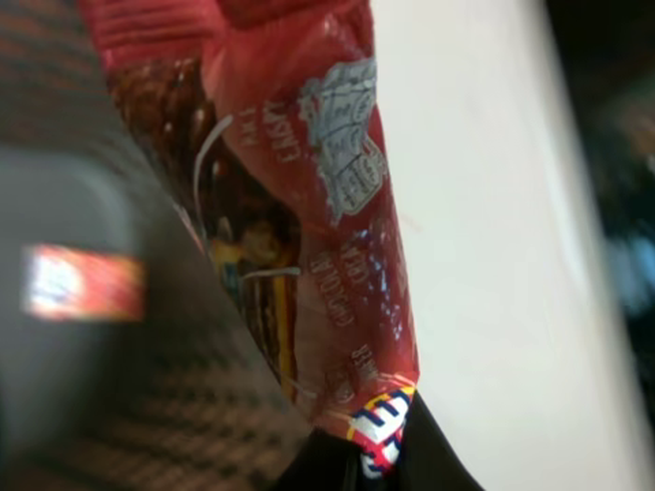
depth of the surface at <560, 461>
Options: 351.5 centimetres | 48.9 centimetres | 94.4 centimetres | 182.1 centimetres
48.9 centimetres
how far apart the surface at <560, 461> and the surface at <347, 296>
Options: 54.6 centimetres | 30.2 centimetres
54.6 centimetres
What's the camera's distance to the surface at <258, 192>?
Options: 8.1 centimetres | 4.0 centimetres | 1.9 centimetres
8.1 centimetres
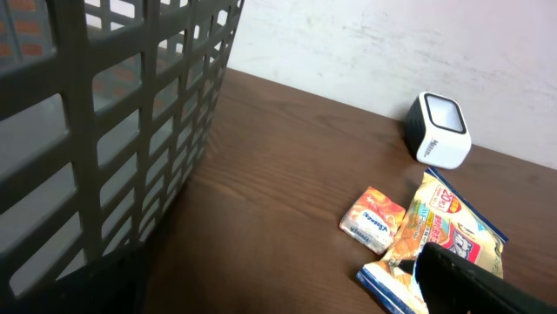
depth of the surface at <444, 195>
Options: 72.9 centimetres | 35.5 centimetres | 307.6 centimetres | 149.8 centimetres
35.5 centimetres
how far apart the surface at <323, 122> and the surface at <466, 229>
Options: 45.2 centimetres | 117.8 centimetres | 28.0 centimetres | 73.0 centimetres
28.0 centimetres
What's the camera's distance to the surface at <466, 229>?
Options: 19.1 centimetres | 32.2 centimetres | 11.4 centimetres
32.2 centimetres
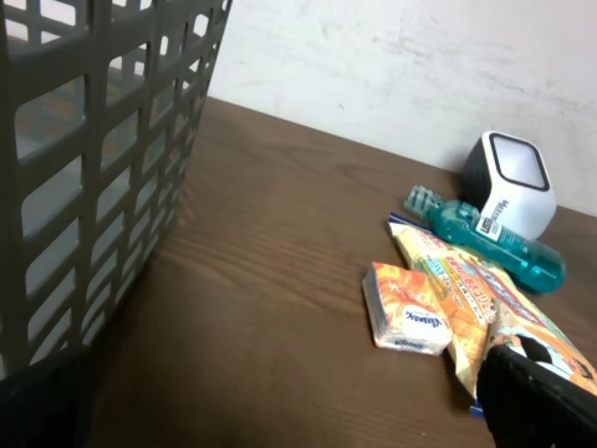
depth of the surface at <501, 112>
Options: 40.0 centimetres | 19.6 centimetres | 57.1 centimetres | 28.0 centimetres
57.1 centimetres
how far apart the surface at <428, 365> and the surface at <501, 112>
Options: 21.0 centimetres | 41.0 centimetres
41.0 centimetres
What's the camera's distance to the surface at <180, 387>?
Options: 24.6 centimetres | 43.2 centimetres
24.6 centimetres
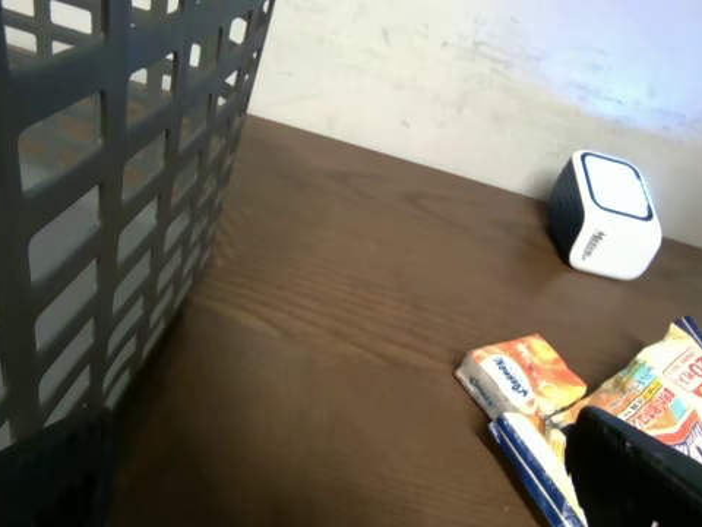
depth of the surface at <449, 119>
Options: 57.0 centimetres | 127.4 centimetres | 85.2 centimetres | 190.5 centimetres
57.0 centimetres
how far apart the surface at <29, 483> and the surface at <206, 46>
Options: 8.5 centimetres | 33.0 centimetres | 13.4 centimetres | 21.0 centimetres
13.4 centimetres
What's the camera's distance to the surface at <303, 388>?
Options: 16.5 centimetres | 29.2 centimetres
29.2 centimetres
